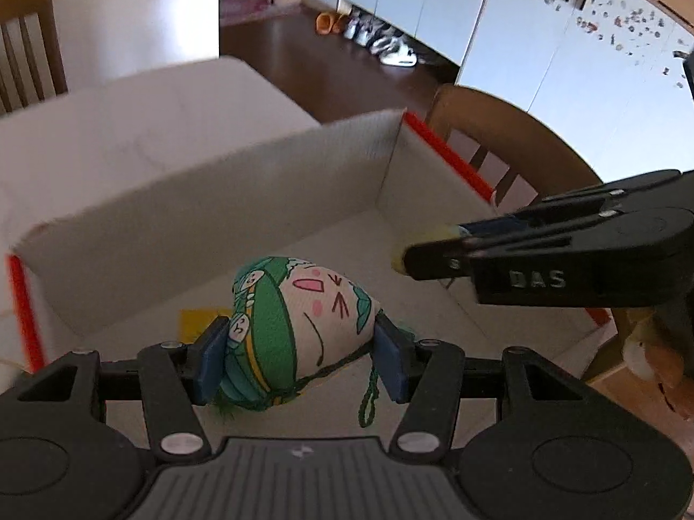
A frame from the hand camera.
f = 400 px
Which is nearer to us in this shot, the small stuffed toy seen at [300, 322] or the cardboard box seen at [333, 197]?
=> the small stuffed toy
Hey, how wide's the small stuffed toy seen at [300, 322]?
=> 46 millimeters
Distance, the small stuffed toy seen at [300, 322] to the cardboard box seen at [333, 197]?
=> 197 millimeters
